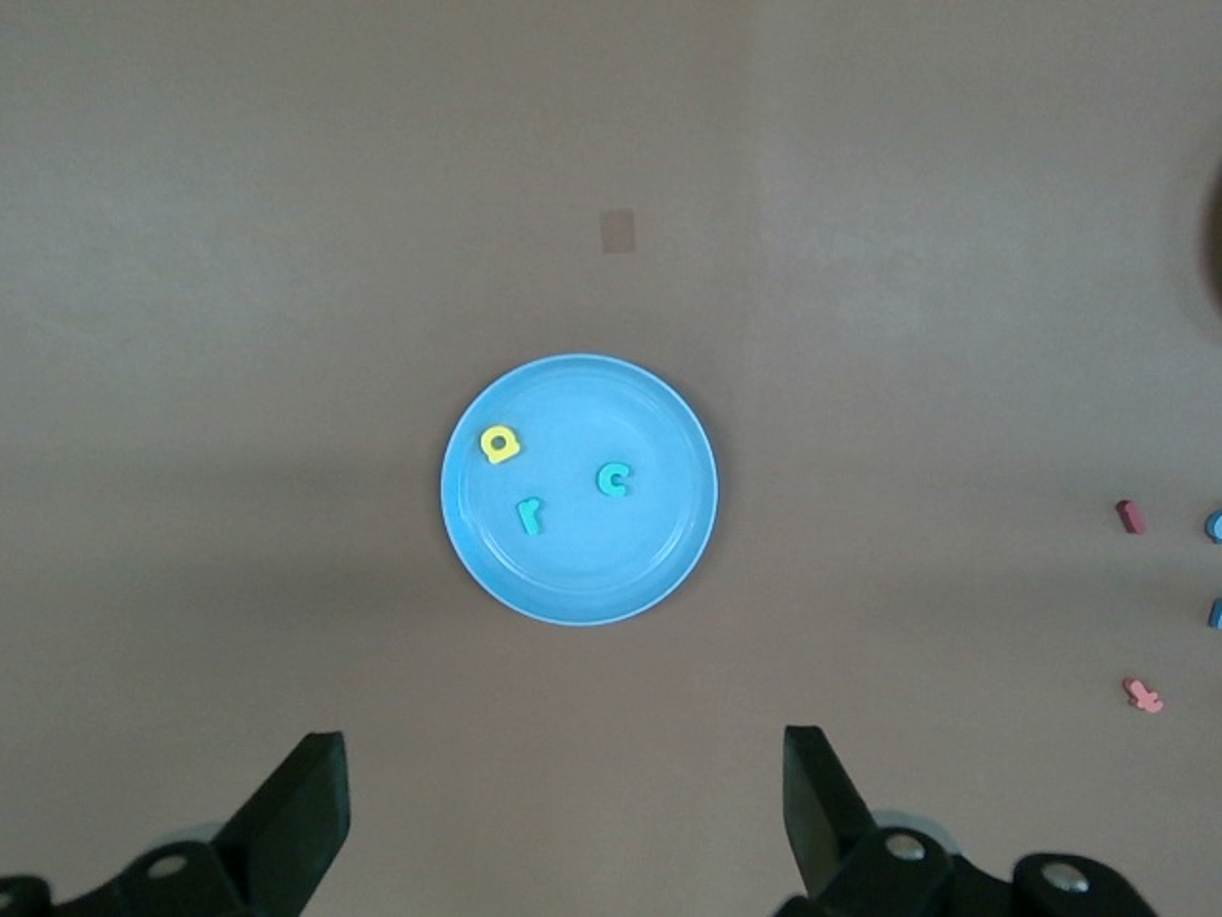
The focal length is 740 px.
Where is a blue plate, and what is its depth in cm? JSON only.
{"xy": [579, 469], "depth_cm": 54.5}
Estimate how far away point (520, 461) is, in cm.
54.2
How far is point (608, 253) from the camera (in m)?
0.53
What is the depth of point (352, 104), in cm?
50.6
